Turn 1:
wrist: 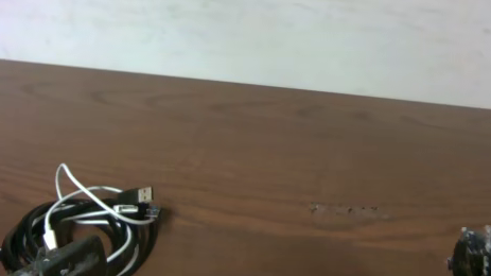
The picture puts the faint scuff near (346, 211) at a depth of 14 inches.
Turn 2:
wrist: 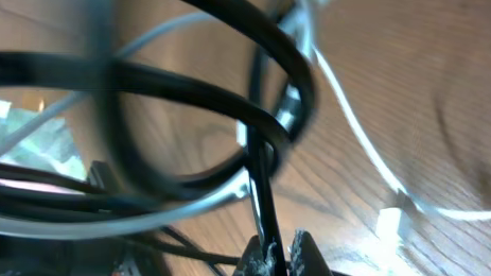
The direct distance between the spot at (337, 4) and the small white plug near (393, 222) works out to 7 inches.
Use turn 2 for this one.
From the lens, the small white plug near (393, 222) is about 9 inches away.
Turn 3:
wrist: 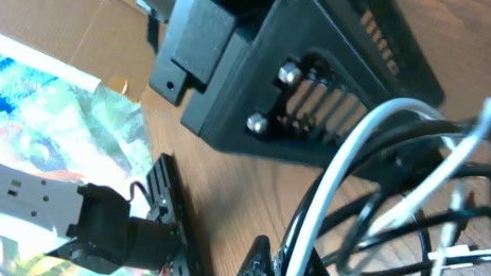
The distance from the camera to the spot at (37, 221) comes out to 14 inches.
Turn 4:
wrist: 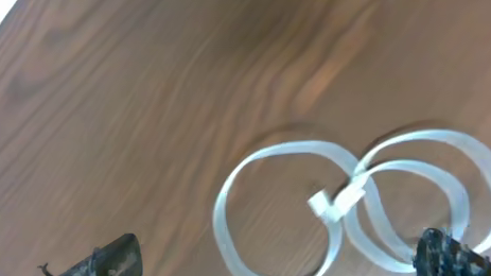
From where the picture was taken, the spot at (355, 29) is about 12 inches away.
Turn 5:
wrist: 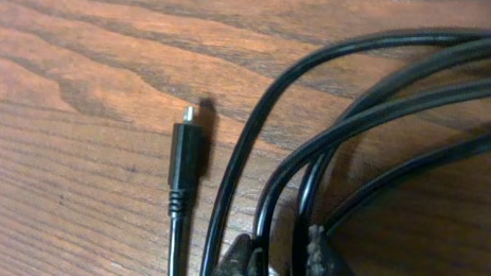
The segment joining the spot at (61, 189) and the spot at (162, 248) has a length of 2 inches.
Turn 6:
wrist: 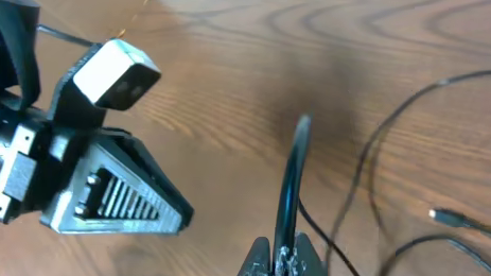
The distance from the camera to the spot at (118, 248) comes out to 22 inches.
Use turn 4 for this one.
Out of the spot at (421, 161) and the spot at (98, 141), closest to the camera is the spot at (421, 161).
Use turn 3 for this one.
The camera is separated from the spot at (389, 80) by 4 inches.
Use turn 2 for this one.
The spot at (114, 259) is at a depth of 18 inches.
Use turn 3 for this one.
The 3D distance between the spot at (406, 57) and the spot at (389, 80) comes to 3 inches.
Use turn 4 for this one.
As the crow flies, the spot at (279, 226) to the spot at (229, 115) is 4 inches.
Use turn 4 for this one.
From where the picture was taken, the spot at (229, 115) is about 13 inches away.
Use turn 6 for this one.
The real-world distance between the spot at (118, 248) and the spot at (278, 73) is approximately 15 inches.
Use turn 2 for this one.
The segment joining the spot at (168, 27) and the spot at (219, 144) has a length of 9 inches.
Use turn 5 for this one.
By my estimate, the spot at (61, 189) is 6 inches from the camera.
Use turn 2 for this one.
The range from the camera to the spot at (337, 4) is 11 inches.
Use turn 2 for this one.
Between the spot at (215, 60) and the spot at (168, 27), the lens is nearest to the spot at (215, 60).
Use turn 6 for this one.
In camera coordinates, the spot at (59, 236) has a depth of 26 inches.
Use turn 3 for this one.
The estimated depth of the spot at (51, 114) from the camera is 36 inches.
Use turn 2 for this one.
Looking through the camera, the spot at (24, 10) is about 30 inches away.
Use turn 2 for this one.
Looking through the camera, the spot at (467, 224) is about 7 inches away.
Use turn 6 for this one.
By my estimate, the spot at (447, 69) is 15 inches from the camera.
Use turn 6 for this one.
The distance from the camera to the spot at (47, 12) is 34 inches.
